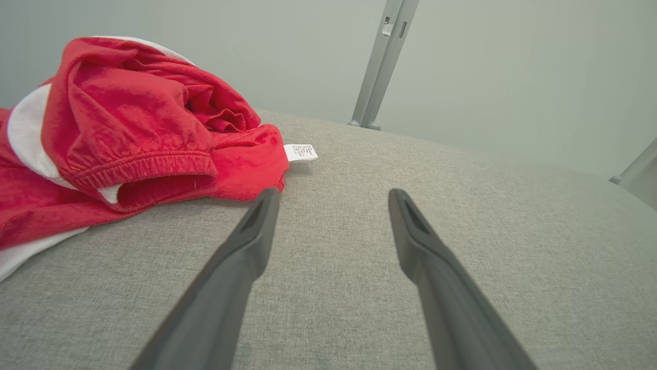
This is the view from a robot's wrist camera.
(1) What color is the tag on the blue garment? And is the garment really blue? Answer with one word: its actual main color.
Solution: Red
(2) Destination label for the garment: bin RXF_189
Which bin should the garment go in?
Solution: Bin RXF_189
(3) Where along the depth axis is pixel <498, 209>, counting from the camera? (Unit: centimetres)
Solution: 32.4 centimetres
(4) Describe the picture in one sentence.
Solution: A crumpled red and white garment lies on a grey fabric-like surface in front of a pale wall, with two dark gripper fingers reaching in from the bottom.
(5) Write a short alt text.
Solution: Gripper fingers over a grey surface with a crumpled red and white garment on the left.
